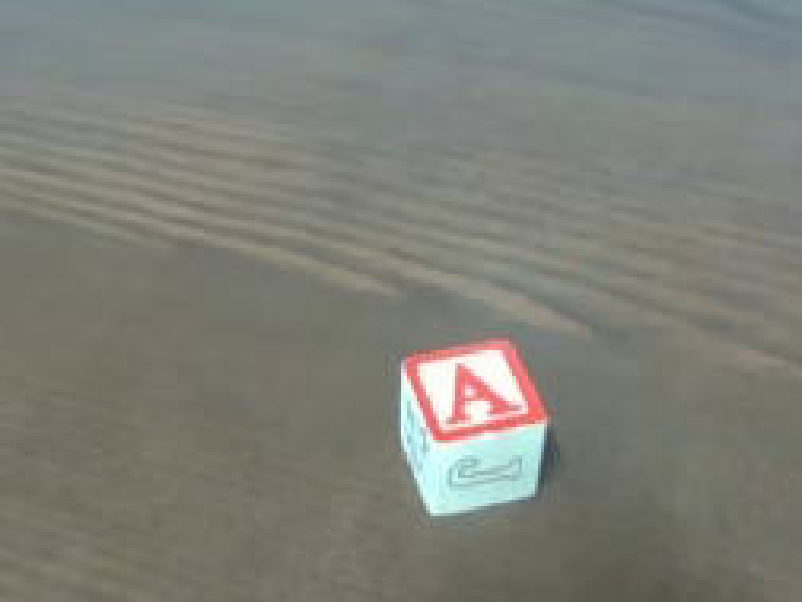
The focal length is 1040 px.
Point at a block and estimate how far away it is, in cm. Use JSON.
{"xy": [475, 415], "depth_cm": 25.3}
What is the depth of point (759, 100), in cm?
40.4
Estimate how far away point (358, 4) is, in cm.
44.8
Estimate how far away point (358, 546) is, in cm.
26.1
